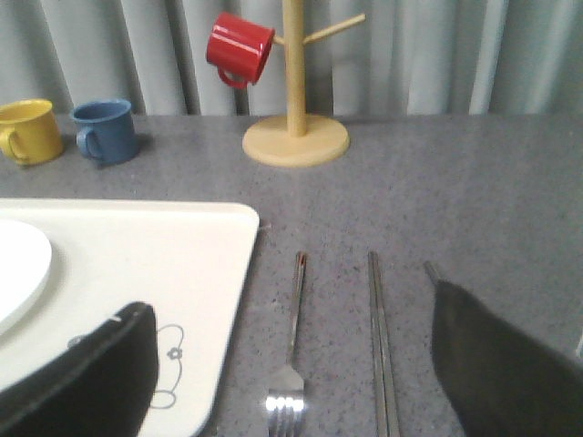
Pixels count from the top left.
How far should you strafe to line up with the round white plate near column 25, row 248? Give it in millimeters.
left by 259 millimeters
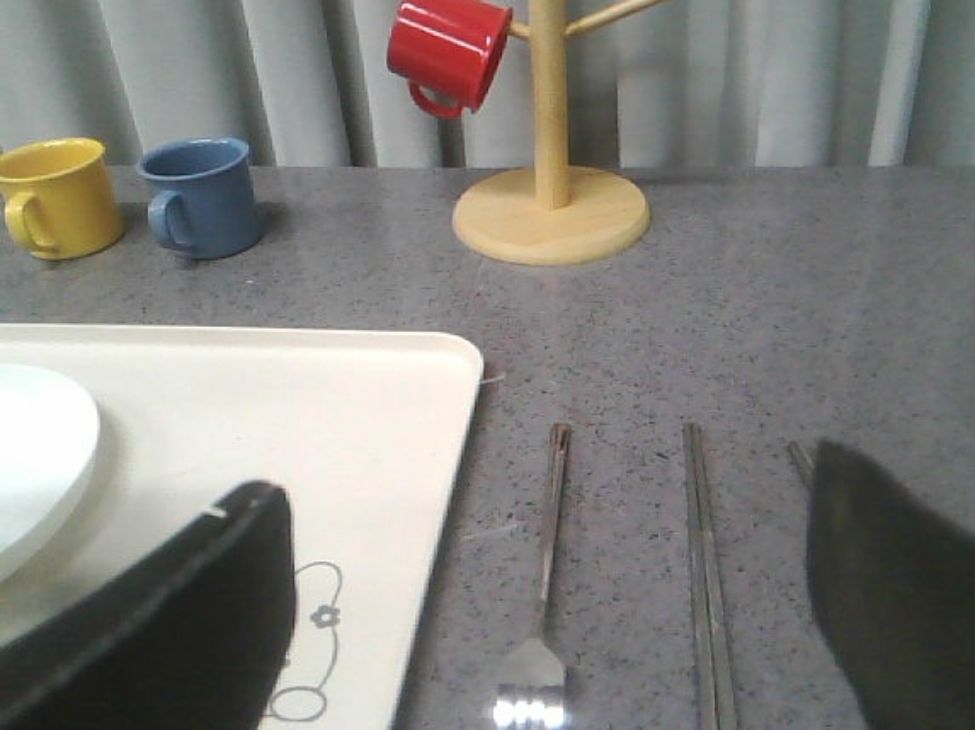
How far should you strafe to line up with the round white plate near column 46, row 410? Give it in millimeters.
left by 263 millimeters
